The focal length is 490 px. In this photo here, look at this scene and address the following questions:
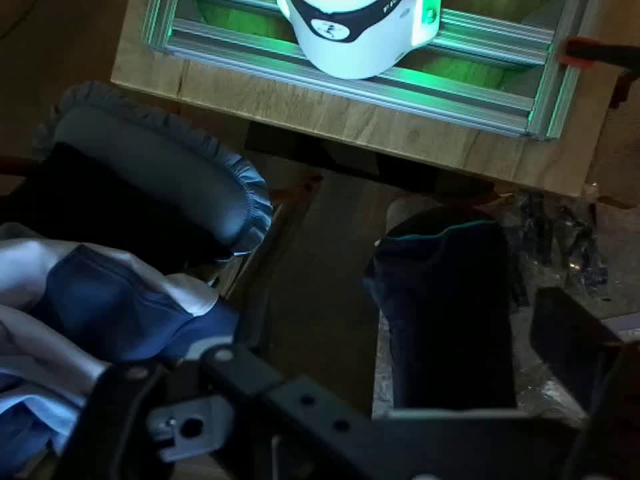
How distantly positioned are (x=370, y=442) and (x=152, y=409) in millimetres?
48

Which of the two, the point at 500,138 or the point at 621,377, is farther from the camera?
the point at 500,138

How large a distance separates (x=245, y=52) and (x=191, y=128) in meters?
0.380

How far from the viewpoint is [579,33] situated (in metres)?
0.548

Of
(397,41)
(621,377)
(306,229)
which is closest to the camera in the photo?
(621,377)

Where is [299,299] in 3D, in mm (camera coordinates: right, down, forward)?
(-66, 184, 1516)

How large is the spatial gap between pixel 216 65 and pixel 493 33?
1.118 ft

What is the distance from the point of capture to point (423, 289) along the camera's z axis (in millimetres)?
633

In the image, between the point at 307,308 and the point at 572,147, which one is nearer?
the point at 572,147

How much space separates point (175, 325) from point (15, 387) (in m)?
0.202

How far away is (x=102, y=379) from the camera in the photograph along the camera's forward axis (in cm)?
10.4

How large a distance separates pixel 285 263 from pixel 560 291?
1380 millimetres

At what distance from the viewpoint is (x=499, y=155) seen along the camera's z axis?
592 millimetres

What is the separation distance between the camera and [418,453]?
76mm

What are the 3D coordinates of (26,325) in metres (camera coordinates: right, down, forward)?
(-0.378, 0.110, 0.623)

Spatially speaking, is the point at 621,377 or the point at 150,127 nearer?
the point at 621,377

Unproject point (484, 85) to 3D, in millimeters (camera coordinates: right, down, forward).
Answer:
(193, -183, 581)

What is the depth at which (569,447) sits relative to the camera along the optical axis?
0.088 m

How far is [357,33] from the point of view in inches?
18.65

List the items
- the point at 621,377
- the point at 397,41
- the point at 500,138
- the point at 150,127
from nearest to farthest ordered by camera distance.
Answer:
the point at 621,377, the point at 397,41, the point at 500,138, the point at 150,127

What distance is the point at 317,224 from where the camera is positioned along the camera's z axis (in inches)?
58.82

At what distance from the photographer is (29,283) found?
0.656 metres

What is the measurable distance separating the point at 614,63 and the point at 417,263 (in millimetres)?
305
